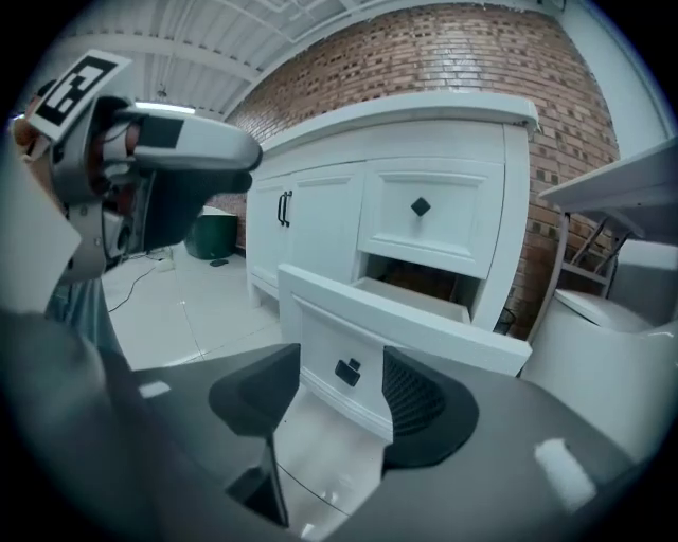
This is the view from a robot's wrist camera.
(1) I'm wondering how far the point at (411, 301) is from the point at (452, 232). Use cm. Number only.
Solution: 16.2
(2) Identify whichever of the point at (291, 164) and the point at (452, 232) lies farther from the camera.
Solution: point at (291, 164)
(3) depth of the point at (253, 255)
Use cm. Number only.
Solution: 73.5
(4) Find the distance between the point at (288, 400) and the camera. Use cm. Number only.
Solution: 7.9
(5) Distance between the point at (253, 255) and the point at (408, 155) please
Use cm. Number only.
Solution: 75.1
